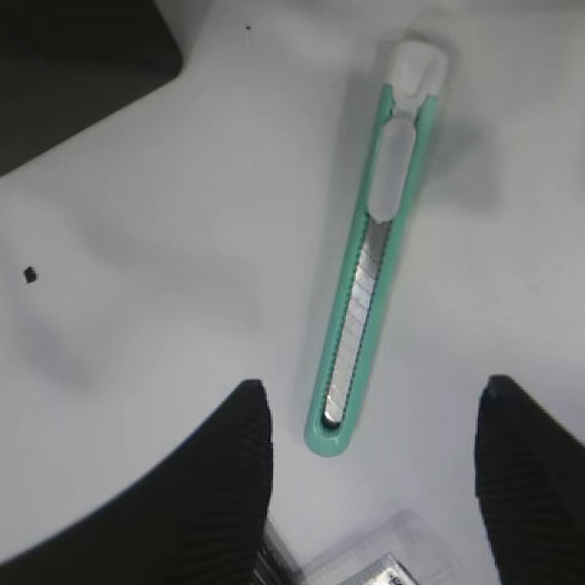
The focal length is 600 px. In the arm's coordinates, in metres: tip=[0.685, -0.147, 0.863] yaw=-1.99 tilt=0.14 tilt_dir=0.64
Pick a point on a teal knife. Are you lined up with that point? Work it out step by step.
Teal knife: pixel (371, 256)
Spot straight below the gripper: (390, 282)
Error right in the image ≈ -0.006 m
Error up in the image ≈ 0.008 m
Image right, in the arm's axes = (cos(yaw), sin(yaw)) = (cos(-1.99), sin(-1.99)) = (-0.407, -0.913)
Image up, in the arm's axes = (-sin(yaw), cos(yaw)) = (0.913, -0.407)
Move = error right × image right + error up × image up = -0.006 × (-0.407, -0.913) + 0.008 × (0.913, -0.407) = (0.010, 0.002) m
New position = tip + move = (0.685, -0.147) + (0.010, 0.002) = (0.695, -0.145) m
Distance to move = √(0.010² + 0.002²) = 0.010 m
Lined up (within 0.02 m)? 0.010 < 0.02, so yes
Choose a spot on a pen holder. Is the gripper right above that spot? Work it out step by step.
Pen holder: pixel (70, 72)
Spot straight below the gripper: (390, 282)
Error right in the image ≈ -0.068 m
Error up in the image ≈ 0.060 m
Image right, in the arm's axes = (cos(yaw), sin(yaw)) = (cos(-1.99), sin(-1.99)) = (-0.407, -0.913)
Image up, in the arm's axes = (-sin(yaw), cos(yaw)) = (0.913, -0.407)
Move = error right × image right + error up × image up = -0.068 × (-0.407, -0.913) + 0.060 × (0.913, -0.407) = (0.082, 0.038) m
New position = tip + move = (0.685, -0.147) + (0.082, 0.038) = (0.767, -0.109) m
Distance to move = √(0.082² + 0.038²) = 0.090 m
Lined up (within 0.02 m)? 0.090 ≥ 0.02, so no
